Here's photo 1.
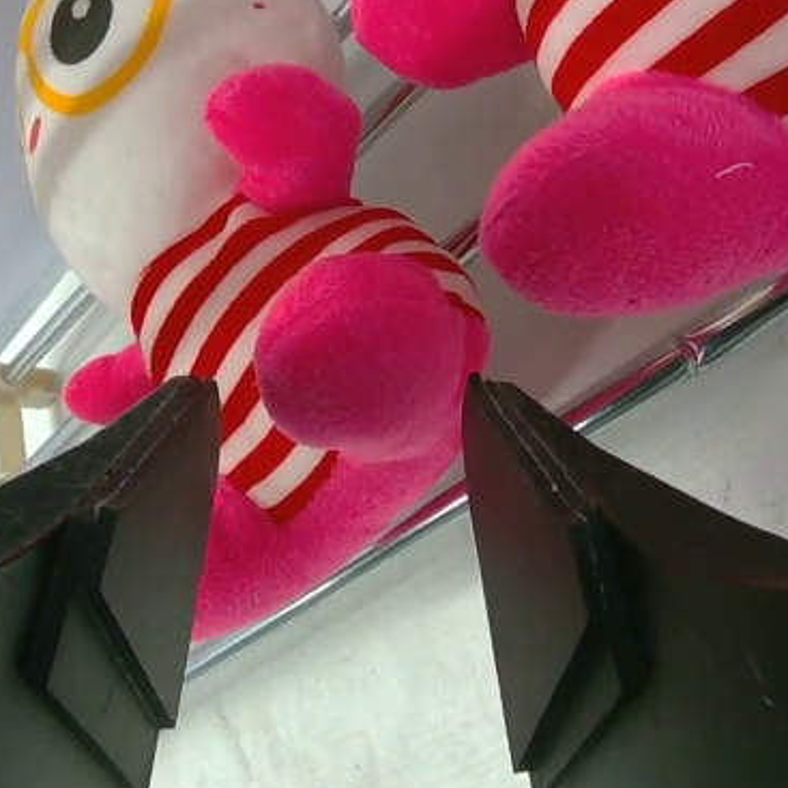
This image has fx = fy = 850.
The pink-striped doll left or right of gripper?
Left

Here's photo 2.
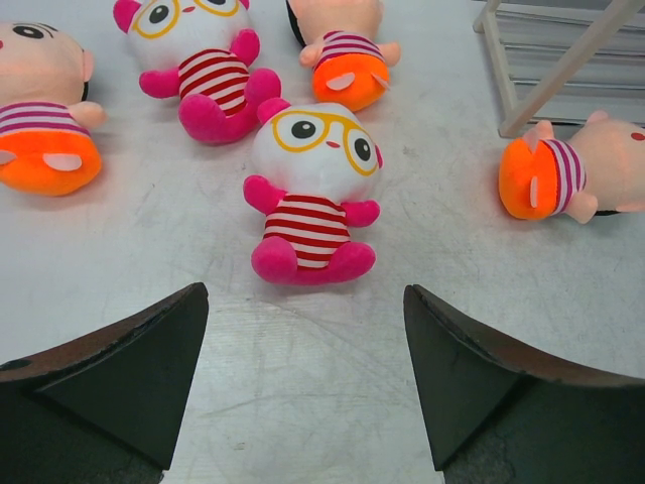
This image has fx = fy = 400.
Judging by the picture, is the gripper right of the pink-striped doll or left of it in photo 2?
Right

